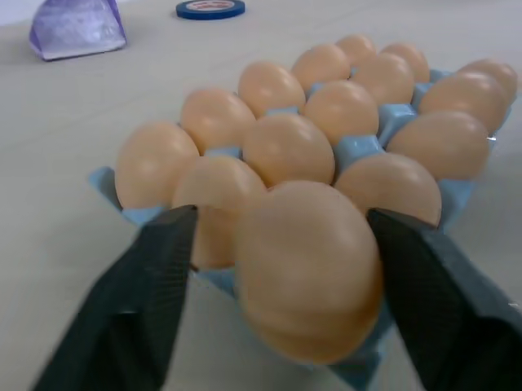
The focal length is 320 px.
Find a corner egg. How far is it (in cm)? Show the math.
Position in the image: (309, 268)
Opposite edges: (309, 182), (309, 362)
Apparent size = 362 − 182 = 180 px
Physical size ≈ 4.6 cm
Depth = focal length × physical size / apparent size = 320 × 4.6 / 180 = 8.2 cm
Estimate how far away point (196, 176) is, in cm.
11.6
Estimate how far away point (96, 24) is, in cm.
37.5
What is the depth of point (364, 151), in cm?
14.2
